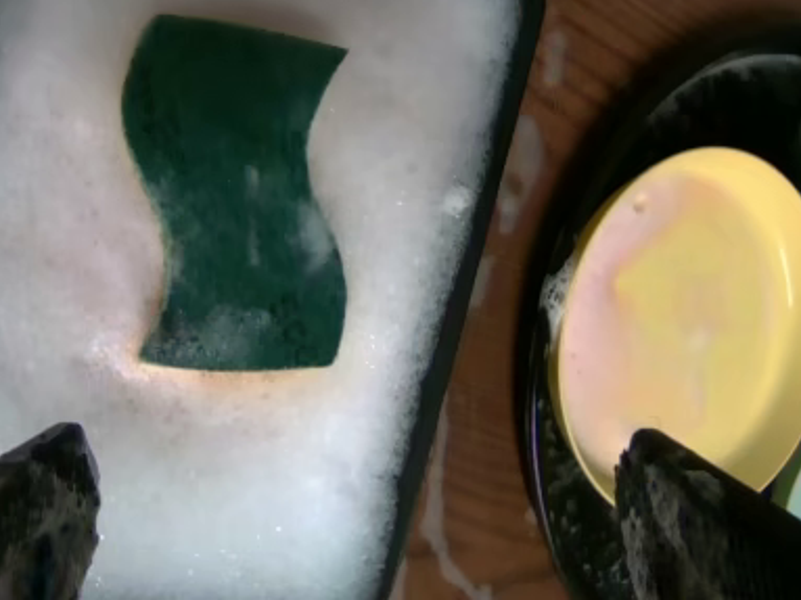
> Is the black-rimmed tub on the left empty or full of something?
Full of white suds
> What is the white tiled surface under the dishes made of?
The surface isn't white tile; it is brown and looks like wood.
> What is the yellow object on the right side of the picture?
It is a shallow oval dish or bowl.
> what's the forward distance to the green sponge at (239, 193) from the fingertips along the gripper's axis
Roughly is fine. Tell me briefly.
5 inches.
